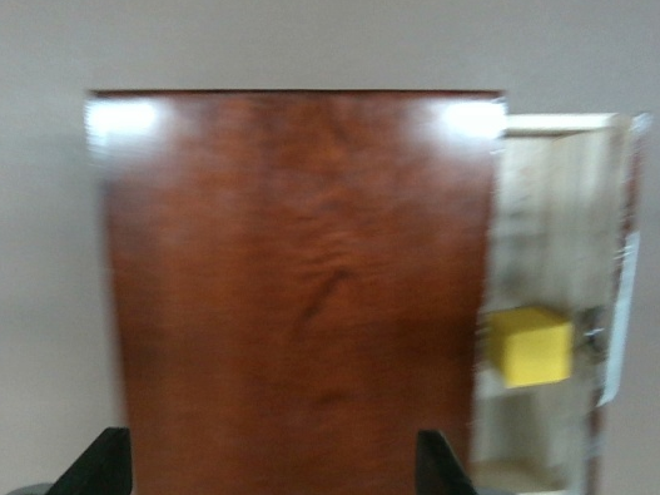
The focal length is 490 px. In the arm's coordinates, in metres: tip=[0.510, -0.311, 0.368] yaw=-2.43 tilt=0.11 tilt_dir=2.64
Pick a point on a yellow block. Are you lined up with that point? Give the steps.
Yellow block: at (529, 337)
Where the gripper would land: (278, 316)
Gap right in the image ≈ 0.192 m
Gap up in the image ≈ -0.033 m
Image right, in the arm's axes = (cos(yaw), sin(yaw)) = (cos(-2.43), sin(-2.43)) = (-0.757, -0.653)
Image up, in the arm's axes = (-sin(yaw), cos(yaw)) = (0.653, -0.757)
Move = gap right × image right + gap up × image up = 0.192 × (-0.757, -0.653) + (-0.033) × (0.653, -0.757) = (-0.167, -0.100) m
New position = tip + move = (0.510, -0.311) + (-0.167, -0.100) = (0.343, -0.411) m
Distance to move = √((-0.167)² + (-0.100)²) = 0.195 m
Lined up (within 0.02 m)? 0.195 ≥ 0.02, so no
